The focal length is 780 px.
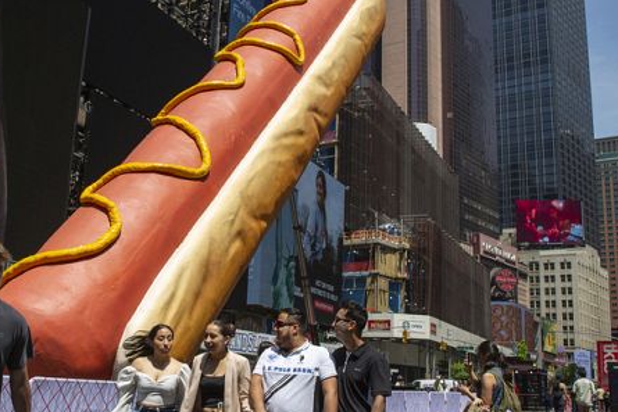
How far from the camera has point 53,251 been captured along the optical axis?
8159 mm

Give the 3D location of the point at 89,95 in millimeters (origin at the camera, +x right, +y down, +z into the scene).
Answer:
(-6879, -3476, 23672)

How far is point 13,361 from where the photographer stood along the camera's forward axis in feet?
11.9

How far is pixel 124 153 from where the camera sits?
24.7 m

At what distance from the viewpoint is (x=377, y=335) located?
63.2 m

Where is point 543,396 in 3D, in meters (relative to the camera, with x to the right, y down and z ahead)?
(12.64, 10.26, 44.73)

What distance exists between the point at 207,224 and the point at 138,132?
54.9 feet

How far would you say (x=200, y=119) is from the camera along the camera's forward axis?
10.1 meters

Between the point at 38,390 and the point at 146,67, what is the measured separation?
19728mm

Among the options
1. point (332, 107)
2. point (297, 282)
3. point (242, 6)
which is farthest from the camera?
point (297, 282)

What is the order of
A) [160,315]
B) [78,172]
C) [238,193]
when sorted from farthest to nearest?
[78,172] > [238,193] > [160,315]

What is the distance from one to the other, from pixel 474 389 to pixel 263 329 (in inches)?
1172

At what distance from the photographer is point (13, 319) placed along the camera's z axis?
360 centimetres

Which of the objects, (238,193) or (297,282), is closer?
(238,193)

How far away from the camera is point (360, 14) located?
1368 cm

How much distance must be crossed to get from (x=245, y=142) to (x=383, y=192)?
59.1 m

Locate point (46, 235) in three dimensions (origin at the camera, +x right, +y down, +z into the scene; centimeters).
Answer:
(-650, 73, 1881)

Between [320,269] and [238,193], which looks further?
[320,269]

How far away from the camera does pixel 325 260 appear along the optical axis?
141 ft

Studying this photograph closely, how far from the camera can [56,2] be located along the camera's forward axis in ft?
63.0

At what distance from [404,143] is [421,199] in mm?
6562

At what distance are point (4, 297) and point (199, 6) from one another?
1026 inches

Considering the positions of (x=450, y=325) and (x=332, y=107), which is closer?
(x=332, y=107)
